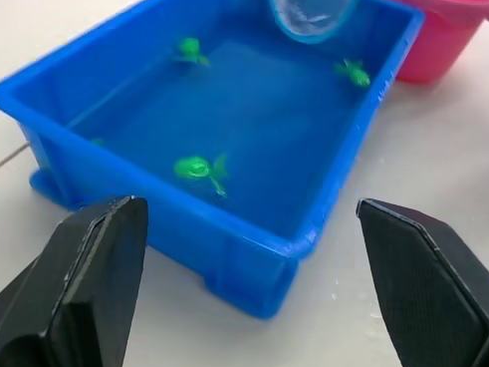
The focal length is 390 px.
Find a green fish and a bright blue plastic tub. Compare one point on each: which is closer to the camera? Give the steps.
Green fish: at (193, 168), depth ≈ 24.6 cm
Bright blue plastic tub: at (261, 237), depth ≈ 15.4 cm
Compare the depths: 15.4 < 24.6
Closer: bright blue plastic tub
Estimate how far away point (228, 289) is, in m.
0.20
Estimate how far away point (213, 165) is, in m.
0.25
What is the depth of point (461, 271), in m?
0.06
